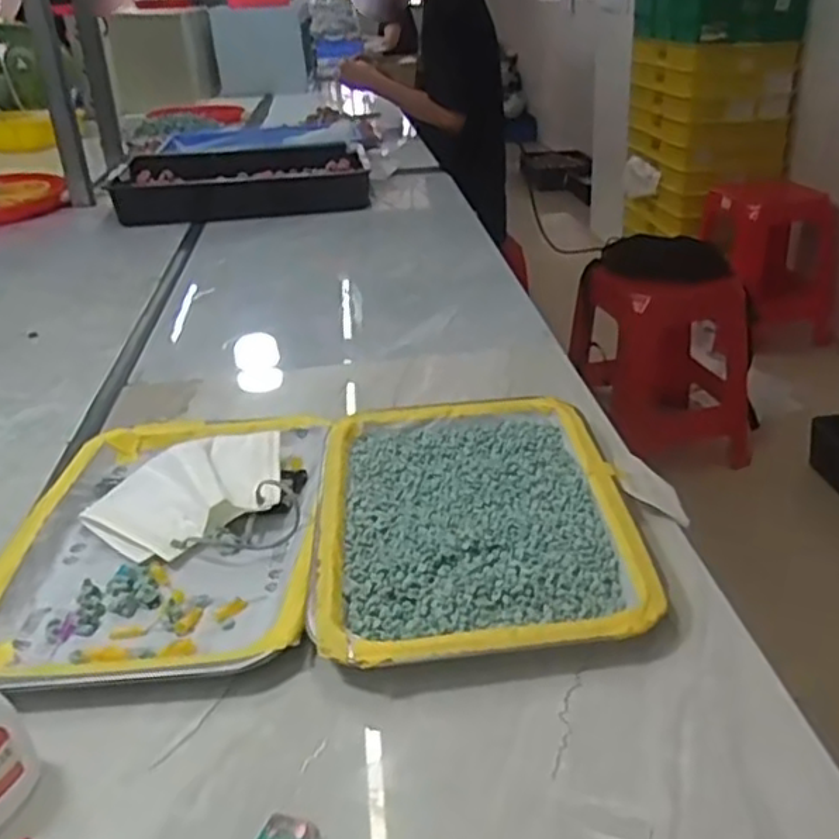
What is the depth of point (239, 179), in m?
1.289
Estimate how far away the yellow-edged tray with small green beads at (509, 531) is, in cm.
50.7
